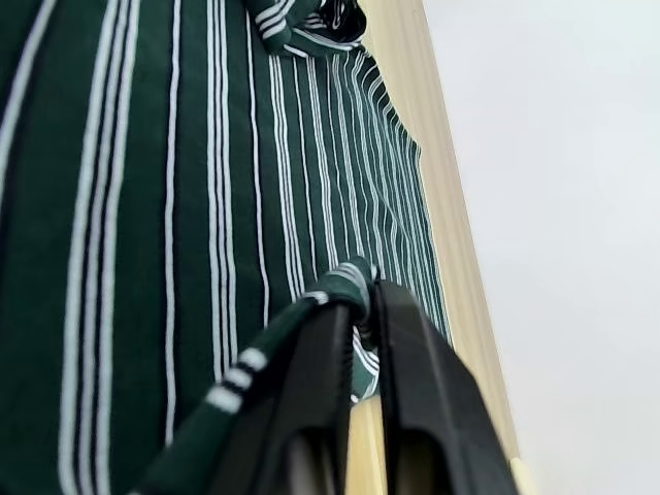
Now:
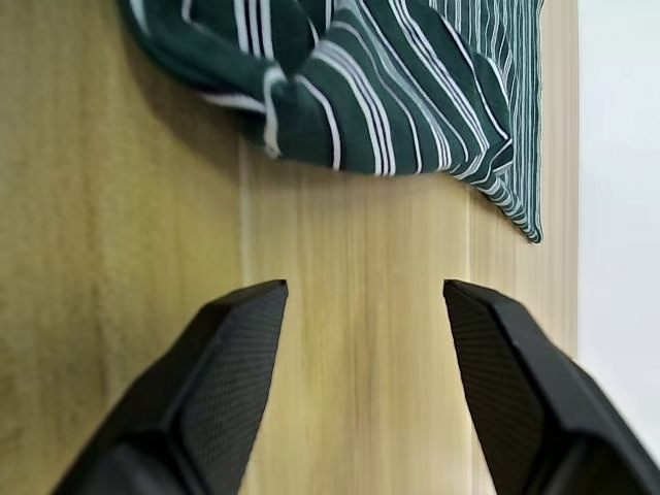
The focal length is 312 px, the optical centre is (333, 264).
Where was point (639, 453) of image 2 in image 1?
on the gripper
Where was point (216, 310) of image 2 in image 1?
on the gripper
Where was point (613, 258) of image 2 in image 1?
[509, 360]
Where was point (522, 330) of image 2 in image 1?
on the gripper
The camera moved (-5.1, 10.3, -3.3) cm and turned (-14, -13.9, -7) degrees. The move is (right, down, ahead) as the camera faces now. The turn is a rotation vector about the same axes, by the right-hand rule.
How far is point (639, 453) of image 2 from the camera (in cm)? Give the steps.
Same point in image 1: it moves with the camera, so can't triangulate
Depth ≈ 4.6 cm
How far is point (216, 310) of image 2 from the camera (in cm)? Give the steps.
Same point in image 1: it moves with the camera, so can't triangulate
Depth ≈ 7.1 cm
